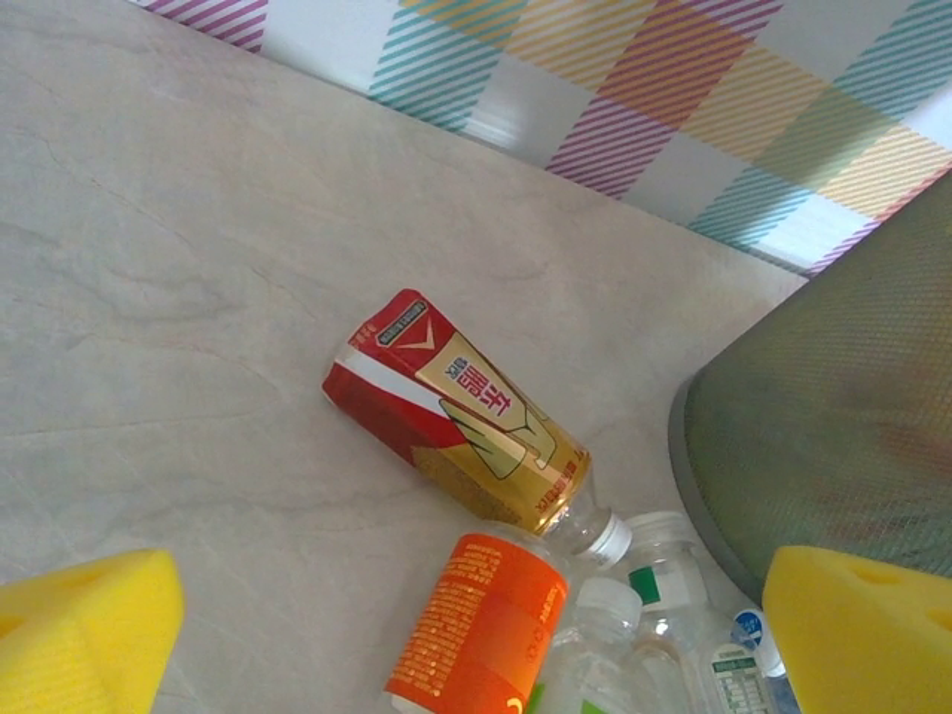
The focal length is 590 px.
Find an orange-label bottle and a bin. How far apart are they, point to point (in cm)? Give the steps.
Orange-label bottle: pixel (479, 625), depth ≈ 24.2 cm
Bin: pixel (833, 432), depth ≈ 30.7 cm
Difference across the image ≈ 20.2 cm
Depth difference = 30.7 − 24.2 = 6.5 cm
Distance = √(difference across the image² + depth difference²) = √(20.2² + 6.5²) = 21.2 cm
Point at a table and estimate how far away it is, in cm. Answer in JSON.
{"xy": [179, 298], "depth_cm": 32.2}
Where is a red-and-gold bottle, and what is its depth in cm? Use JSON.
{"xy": [454, 409], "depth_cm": 28.5}
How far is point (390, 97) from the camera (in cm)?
48.8
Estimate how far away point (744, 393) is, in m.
0.370
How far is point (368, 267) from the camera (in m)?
0.390
